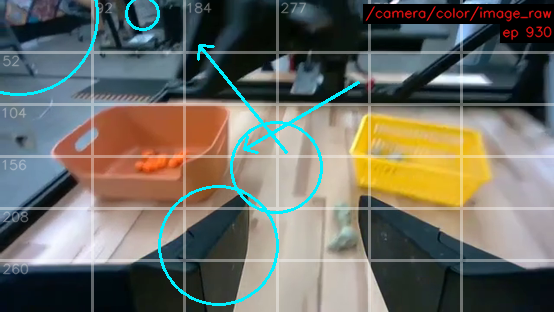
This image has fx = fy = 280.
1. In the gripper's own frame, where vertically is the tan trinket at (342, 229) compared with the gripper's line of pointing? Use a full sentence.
The TCP, moving up or down in the tool frame to center on the tan trinket at (342, 229), needs to go 12.1 centimetres down.
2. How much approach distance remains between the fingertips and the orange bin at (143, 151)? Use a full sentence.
The fingertips would draw level with the orange bin at (143, 151) after a forward move of 33.6 centimetres.
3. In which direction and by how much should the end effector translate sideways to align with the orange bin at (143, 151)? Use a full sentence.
The arm's lateral step to align the jaws with the orange bin at (143, 151) is 23.4 centimetres to the left.
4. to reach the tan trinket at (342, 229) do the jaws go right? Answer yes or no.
Yes
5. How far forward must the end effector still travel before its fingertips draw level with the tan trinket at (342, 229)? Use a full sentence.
The gripper's remaining advance to be level with the tan trinket at (342, 229) is 16.4 centimetres.
